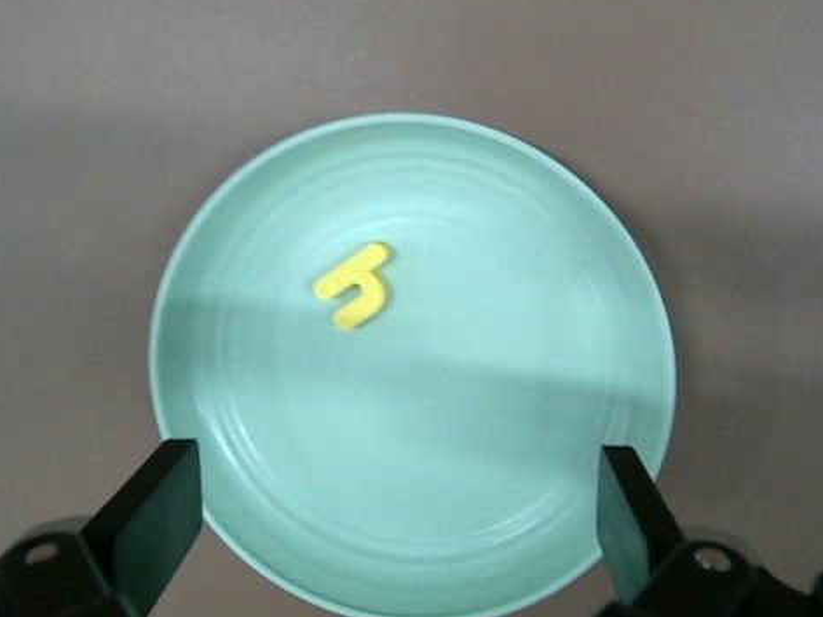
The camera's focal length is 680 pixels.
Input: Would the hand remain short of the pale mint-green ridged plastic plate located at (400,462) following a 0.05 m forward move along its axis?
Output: Yes.
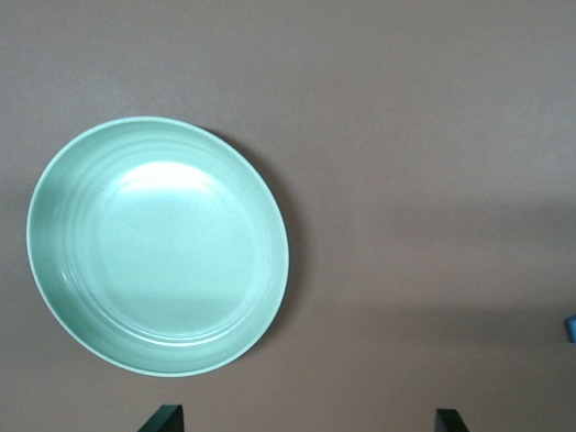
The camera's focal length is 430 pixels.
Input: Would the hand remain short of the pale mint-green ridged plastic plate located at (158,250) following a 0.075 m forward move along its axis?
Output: Yes.
